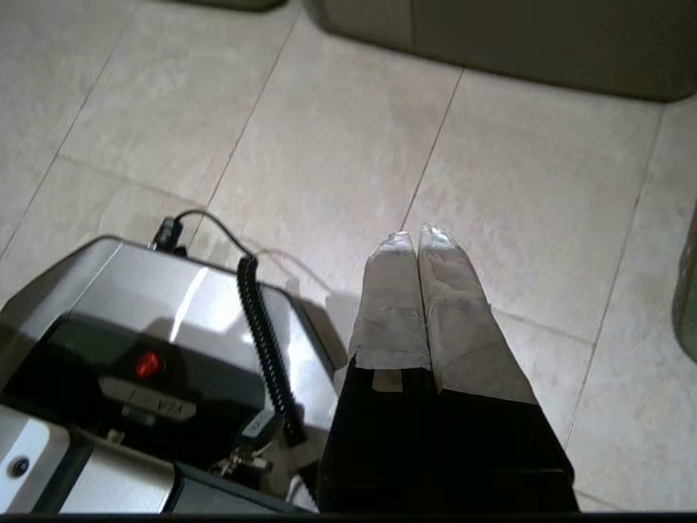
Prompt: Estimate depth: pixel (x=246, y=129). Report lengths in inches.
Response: About 34.2 inches

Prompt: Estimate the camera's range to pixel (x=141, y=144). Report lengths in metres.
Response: About 0.907 metres

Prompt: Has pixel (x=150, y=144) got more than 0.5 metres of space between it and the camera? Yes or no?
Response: Yes

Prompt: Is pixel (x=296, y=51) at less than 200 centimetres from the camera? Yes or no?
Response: Yes

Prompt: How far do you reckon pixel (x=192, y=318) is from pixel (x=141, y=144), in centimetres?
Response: About 51.3 centimetres

